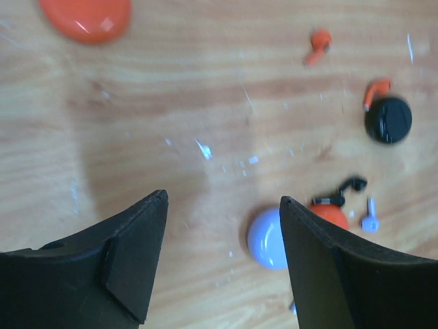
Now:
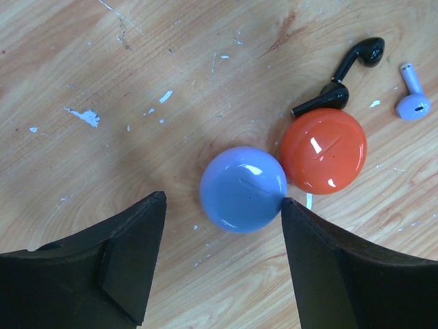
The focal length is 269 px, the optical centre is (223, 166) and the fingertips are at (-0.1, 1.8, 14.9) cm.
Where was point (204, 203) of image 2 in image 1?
[250, 239]
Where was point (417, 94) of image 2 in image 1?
[372, 217]
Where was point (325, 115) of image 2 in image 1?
[334, 208]
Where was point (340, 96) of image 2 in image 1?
[341, 201]
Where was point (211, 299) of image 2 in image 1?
[214, 319]
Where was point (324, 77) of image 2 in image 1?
[333, 187]
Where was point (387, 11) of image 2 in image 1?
[369, 167]
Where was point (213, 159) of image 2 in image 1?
[263, 211]
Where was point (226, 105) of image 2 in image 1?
[281, 180]
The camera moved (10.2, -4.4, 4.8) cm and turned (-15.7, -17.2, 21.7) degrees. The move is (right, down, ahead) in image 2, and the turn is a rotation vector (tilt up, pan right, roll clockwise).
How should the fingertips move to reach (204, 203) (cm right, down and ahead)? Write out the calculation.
Match in image 1: (250, 239)
Lens distortion: small
Corrected for the turn = (250, 239) rotated by (15.7, 17.2, -21.7) degrees = (346, 136)
Shift in x = 346 − 204 = 142 px
Pixels from centre = 346 − 223 = 123 px
Depth = (focal length × move right − pixels from centre × move ahead) / shift = (269 × 10.2 − 123 × 4.8) / 142 = (2743.8 − 590.4) / 142 = 2153.4 / 142 = 15.2 cm
Right of the camera = (x − centre x) × depth / focal length = (204 − 223) × 15.2 / 269 = -1.1 cm
Down from the camera = (y − centre y) × depth / focal length = (203 − 166) × 15.2 / 269 = 2.1 cm
From the fingertips = (right, down, depth) − fingertips = (-1.1, 2.1, 15.2) − (-0.1, 1.8, 14.9) = (-1.0, 0.3, 0.3) cm
Between the fingers? yes
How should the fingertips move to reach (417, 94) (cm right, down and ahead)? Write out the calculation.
Match in image 1: (372, 217)
Lens distortion: small
Corrected for the turn = (372, 217) rotated by (15.7, 17.2, -21.7) degrees = (502, 53)
Shift in x = 502 − 417 = 85 px
Pixels from centre = 502 − 223 = 279 px
Depth = (focal length × move right − pixels from centre × move ahead) / shift = (269 × 10.2 − 279 × 4.8) / 85 = (2743.8 − 1339.2) / 85 = 1404.6 / 85 = 16.5 cm
Right of the camera ≈ 12.2 cm
Down from the camera ≈ -4.5 cm
From the fingertips = (right, down, depth) − fingertips = (12.2, -4.5, 16.5) − (-0.1, 1.8, 14.9) = (12.3, -6.3, 1.6) cm
Between the fingers? no
